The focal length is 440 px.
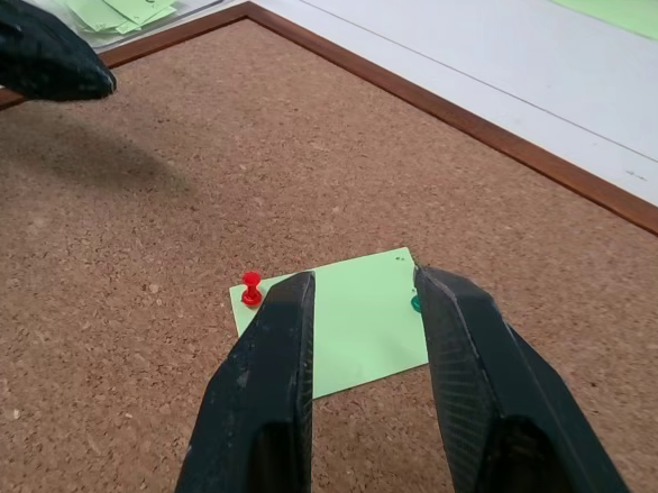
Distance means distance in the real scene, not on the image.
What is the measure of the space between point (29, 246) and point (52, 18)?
0.092 metres

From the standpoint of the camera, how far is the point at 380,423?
14.4cm

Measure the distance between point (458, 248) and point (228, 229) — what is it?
0.329 feet

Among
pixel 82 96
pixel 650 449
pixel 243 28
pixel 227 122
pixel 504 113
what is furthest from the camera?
pixel 243 28

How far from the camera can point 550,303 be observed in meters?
0.178

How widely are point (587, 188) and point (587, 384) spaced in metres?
0.108

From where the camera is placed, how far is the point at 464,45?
33.0cm

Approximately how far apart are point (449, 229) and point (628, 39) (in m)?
0.293

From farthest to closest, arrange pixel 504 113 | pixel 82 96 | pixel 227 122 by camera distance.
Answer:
pixel 504 113 > pixel 227 122 > pixel 82 96

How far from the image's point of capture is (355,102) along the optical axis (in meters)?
0.259

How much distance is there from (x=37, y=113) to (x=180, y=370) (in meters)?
0.178

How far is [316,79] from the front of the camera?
27.4 cm

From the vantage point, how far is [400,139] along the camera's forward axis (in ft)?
0.784

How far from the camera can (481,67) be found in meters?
0.311

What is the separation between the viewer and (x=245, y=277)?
0.528ft

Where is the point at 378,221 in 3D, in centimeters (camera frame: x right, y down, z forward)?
(2.3, -1.1, 20.0)

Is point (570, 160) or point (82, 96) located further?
point (570, 160)

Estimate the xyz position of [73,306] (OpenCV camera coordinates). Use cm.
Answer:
(-9.5, 2.2, 16.3)

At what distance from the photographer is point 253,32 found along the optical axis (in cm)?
30.9

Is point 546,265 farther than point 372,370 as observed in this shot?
Yes

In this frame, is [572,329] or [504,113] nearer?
[572,329]

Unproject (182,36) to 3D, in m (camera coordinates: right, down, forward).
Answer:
(-0.100, -0.143, 0.296)

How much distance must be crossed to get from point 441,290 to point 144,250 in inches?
5.42
